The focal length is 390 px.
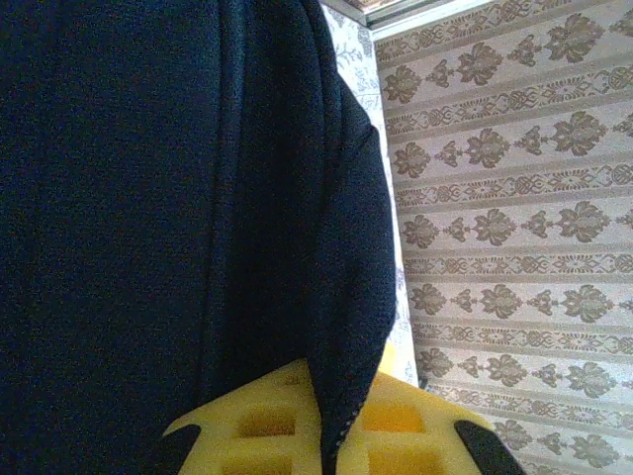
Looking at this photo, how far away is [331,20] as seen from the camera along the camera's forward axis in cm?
54.1

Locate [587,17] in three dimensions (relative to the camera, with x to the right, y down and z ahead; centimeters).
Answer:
(39.4, -32.5, 56.2)

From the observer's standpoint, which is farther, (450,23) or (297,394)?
(450,23)

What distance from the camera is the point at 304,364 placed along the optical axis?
3.40 inches

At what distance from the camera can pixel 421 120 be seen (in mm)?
716

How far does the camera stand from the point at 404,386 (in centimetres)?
7.6

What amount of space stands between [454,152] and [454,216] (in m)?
0.117

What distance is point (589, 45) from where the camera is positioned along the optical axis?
22.34 inches

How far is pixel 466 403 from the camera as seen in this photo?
0.797 m

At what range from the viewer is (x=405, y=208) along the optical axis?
2.525ft

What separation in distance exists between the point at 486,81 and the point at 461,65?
0.169 ft

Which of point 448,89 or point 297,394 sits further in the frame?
point 448,89

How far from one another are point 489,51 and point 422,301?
472 mm

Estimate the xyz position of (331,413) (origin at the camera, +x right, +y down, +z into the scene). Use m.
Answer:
(0.002, 0.029, 0.064)

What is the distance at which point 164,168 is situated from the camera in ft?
0.276

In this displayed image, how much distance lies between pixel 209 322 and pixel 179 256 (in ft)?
0.054

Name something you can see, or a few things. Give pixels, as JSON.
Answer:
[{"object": "student bag", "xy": [148, 198]}]

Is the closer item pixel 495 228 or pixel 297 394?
pixel 297 394
